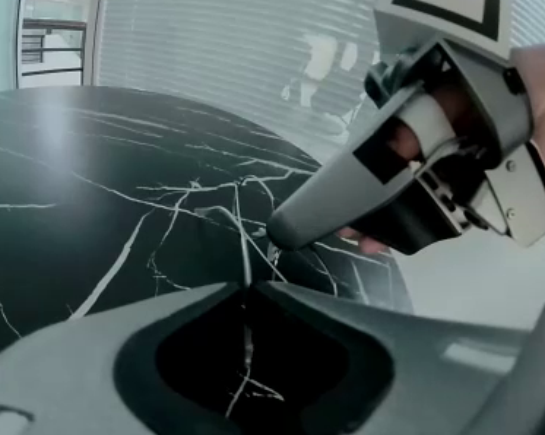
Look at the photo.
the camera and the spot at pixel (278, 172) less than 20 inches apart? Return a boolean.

true

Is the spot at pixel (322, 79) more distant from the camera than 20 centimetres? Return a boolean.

true

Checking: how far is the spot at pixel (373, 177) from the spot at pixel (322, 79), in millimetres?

507 millimetres

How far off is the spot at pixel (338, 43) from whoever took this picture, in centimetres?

42.1 centimetres

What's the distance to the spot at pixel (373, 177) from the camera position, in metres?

0.097 metres

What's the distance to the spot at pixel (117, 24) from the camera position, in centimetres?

44.5 centimetres

